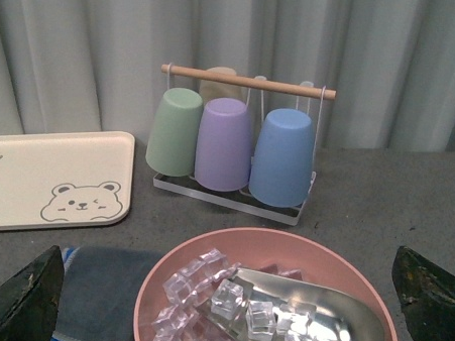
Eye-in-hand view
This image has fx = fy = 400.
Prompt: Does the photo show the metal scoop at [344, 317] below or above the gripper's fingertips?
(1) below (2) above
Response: 1

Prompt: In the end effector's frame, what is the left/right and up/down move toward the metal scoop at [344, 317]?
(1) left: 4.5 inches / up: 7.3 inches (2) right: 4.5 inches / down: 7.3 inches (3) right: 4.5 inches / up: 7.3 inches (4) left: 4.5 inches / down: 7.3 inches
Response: 2

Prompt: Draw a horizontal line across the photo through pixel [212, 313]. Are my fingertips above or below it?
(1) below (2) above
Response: 2

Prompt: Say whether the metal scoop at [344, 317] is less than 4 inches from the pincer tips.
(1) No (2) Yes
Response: 1

